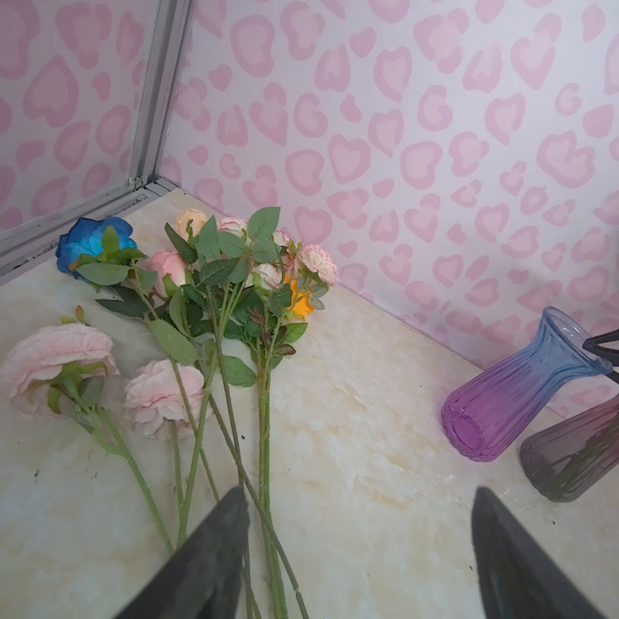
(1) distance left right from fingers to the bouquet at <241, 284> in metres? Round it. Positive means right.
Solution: -0.14
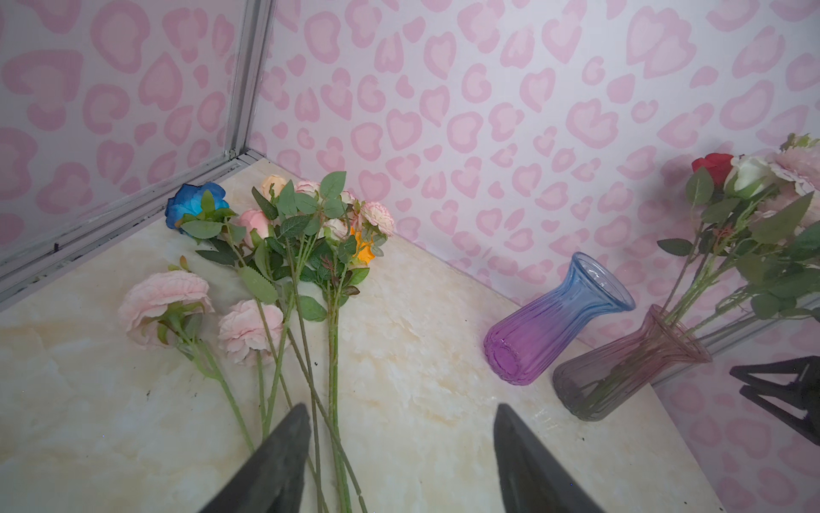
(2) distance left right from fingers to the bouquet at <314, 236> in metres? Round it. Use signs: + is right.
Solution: -0.13
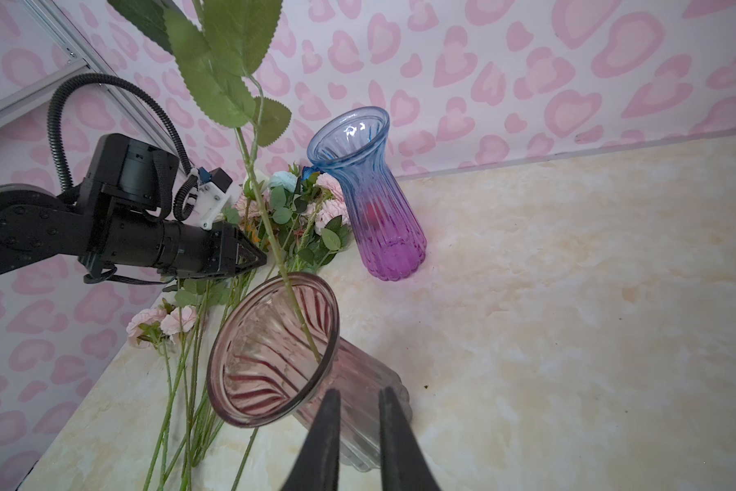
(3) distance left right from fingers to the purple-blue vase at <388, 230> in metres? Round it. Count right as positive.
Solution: 0.04
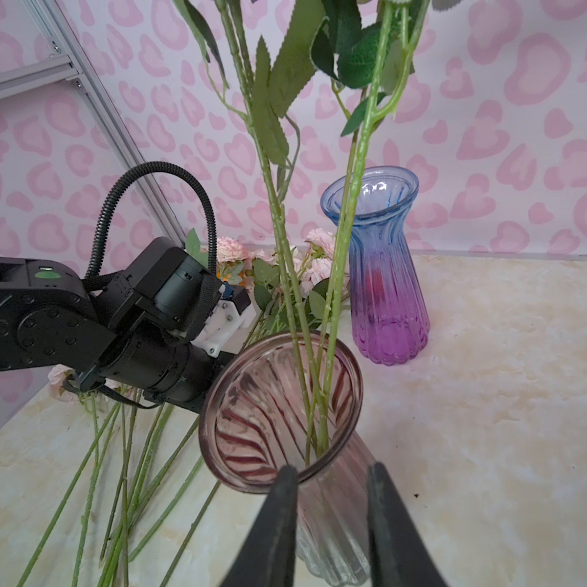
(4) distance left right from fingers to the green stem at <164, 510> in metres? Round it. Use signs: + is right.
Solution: -0.19
